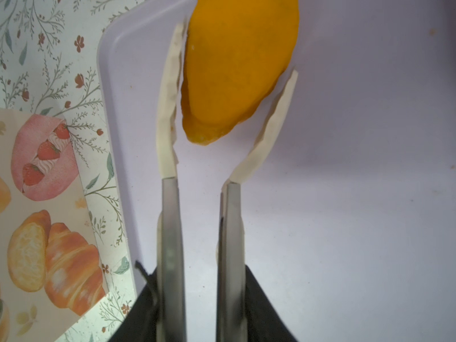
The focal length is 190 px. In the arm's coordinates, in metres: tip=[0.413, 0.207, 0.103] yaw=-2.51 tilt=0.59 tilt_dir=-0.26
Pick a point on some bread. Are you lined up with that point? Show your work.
Bread: pixel (238, 71)
Going straight down, the gripper lands at: (201, 275)
Error right in the picture ≈ 0.013 m
Error up in the picture ≈ 0.102 m
Picture right, in the arm's axes = (cos(yaw), sin(yaw)) = (cos(-2.51), sin(-2.51)) = (-0.807, -0.590)
Picture up, in the arm's axes = (-sin(yaw), cos(yaw)) = (0.590, -0.807)
Move = error right · picture right + error up · picture up = 0.013 · (-0.807, -0.590) + 0.102 · (0.590, -0.807) = (0.050, -0.090) m
New position = tip + move = (0.413, 0.207) + (0.050, -0.090) = (0.463, 0.117) m
Distance to move = √(0.050² + (-0.090)²) = 0.103 m
Lined up (within 0.02 m)? 0.103 ≥ 0.02, so no
